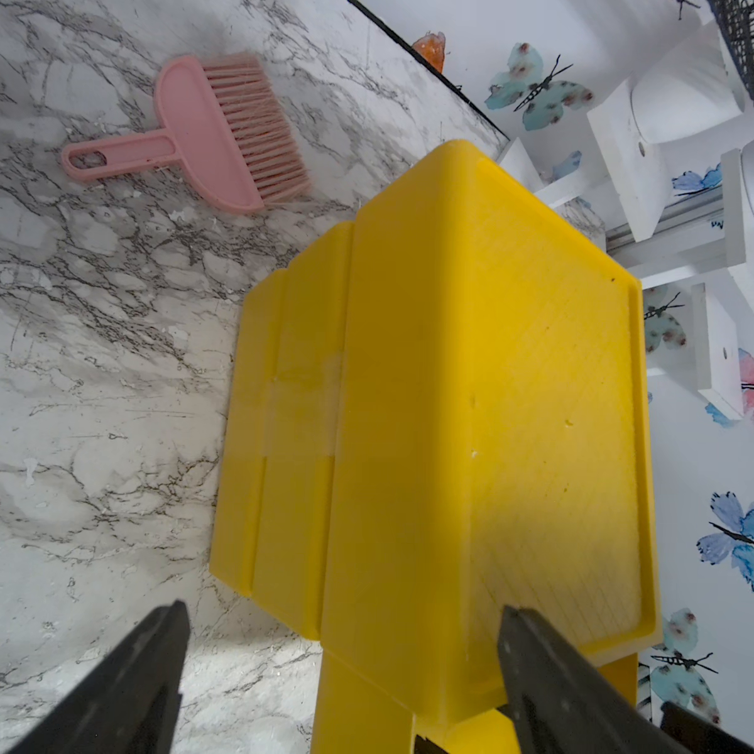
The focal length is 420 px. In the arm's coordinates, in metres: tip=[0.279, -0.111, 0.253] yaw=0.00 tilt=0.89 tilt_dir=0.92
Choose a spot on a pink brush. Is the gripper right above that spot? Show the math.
Pink brush: at (202, 137)
Where the gripper would land: (128, 525)
Gap right in the image ≈ 0.026 m
Gap up in the image ≈ 0.276 m
Image right, in the arm's axes = (cos(yaw), sin(yaw)) = (cos(0.00), sin(0.00)) = (1.000, 0.000)
Image up, in the arm's axes = (-sin(yaw), cos(yaw)) = (0.000, 1.000)
Move = gap right × image right + gap up × image up = 0.026 × (1.000, 0.000) + 0.276 × (0.000, 1.000) = (0.026, 0.276) m
Goal = tip + move = (0.279, -0.111) + (0.026, 0.276) = (0.305, 0.165) m
Length of the move = √(0.026² + 0.276²) = 0.277 m
Lined up (within 0.02 m)? 0.277 ≥ 0.02, so no
